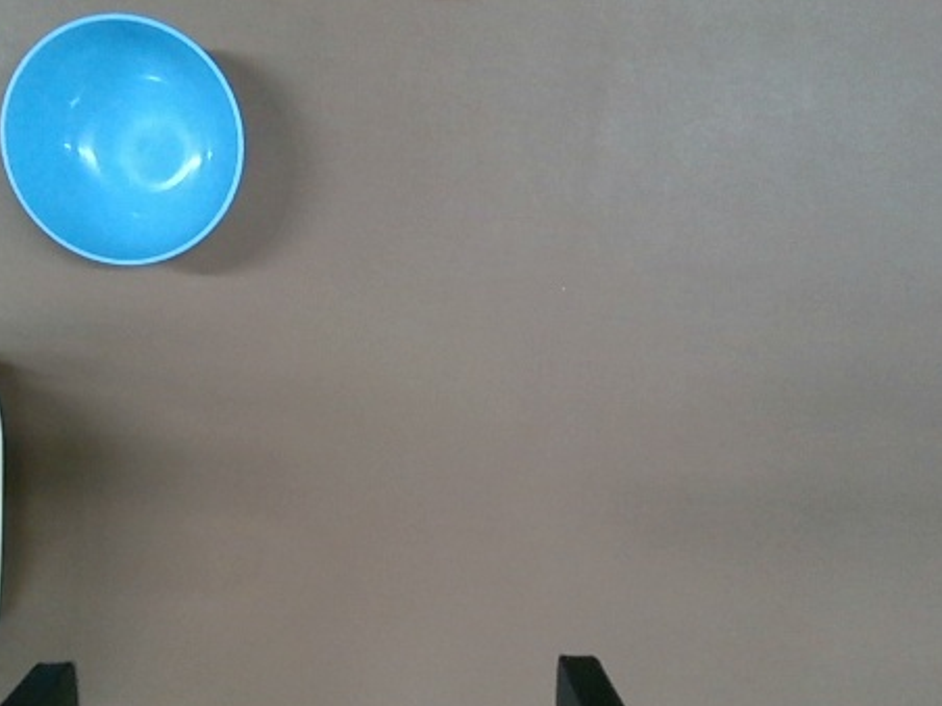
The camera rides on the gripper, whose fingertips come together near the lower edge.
* **gripper line to the sky-blue bowl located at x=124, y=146, vertical (wrist cam):** up by 0.167 m
* **the sky-blue bowl lateral side relative to the gripper:** left
* **the sky-blue bowl forward distance from tips along the gripper's pointing direction:** 0.336 m
